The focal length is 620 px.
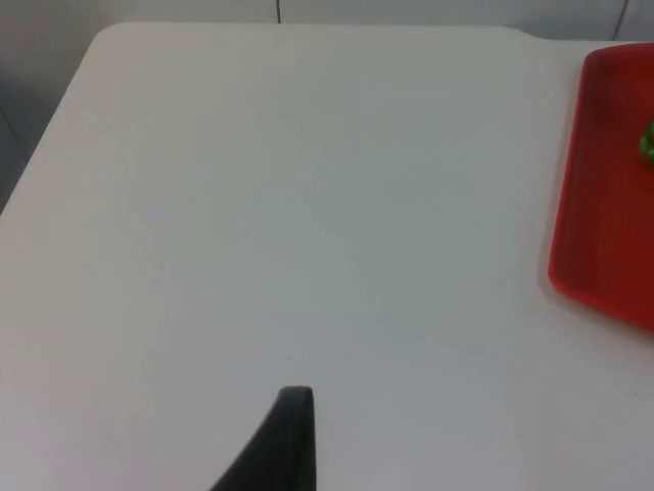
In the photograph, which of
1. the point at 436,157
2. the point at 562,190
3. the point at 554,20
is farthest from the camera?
the point at 554,20

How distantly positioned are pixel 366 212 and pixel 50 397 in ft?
0.921

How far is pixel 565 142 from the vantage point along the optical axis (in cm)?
59.5

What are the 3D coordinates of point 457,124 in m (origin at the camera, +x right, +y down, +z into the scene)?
(0.124, -0.130, 0.616)

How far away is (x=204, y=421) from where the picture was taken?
16.40 inches

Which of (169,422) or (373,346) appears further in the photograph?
(373,346)

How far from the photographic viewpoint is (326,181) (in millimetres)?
565

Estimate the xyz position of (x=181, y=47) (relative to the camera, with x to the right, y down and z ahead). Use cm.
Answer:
(-16.8, -23.5, 70.9)

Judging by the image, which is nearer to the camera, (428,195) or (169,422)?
(169,422)

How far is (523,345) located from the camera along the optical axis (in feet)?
1.481

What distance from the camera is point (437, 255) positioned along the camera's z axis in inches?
19.96

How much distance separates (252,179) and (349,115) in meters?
0.129

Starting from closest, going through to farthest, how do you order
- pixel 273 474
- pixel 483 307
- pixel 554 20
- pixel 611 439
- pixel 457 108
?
pixel 273 474 < pixel 611 439 < pixel 483 307 < pixel 457 108 < pixel 554 20

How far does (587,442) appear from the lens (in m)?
0.404

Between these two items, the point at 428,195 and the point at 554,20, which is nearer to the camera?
the point at 428,195

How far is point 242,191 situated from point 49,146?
199mm

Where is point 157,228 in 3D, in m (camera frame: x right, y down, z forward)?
(-0.146, -0.024, 0.530)

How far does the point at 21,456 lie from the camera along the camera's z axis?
0.403 meters

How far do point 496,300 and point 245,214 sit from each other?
0.721 ft

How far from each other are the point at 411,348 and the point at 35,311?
11.12 inches

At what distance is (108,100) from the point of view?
64.7cm

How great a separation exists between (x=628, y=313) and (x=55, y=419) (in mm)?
399

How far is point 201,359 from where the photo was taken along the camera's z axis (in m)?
0.447
